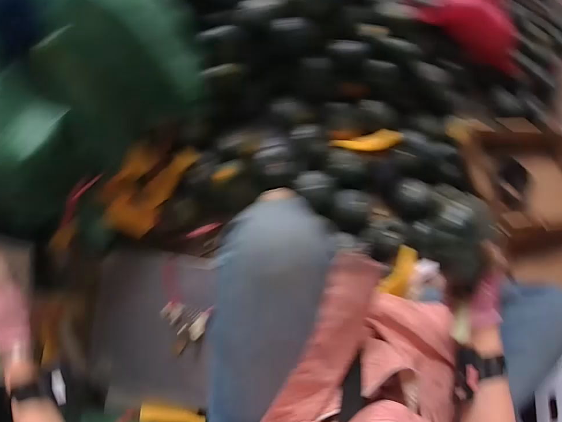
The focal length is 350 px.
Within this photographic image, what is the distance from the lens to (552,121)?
76.6 cm

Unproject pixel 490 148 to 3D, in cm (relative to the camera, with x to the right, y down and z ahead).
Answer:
(49.4, -15.4, 71.2)

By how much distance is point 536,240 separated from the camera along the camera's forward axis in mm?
597

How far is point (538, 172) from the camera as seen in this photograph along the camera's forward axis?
651 mm

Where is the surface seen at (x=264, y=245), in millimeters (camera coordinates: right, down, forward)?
(-17, 35, 360)

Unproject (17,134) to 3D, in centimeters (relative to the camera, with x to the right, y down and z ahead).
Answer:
(-39.7, -13.2, 42.4)

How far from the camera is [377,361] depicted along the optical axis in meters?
0.420

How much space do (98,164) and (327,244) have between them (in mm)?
437

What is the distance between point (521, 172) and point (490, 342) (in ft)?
1.570

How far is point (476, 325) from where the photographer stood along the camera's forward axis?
38.7 centimetres

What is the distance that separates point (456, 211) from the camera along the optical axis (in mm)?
378

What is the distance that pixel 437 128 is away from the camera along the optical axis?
77.6 cm

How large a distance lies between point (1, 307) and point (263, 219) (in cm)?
33.8

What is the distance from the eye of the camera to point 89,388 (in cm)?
63.9

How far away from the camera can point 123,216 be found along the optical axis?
69.9 centimetres
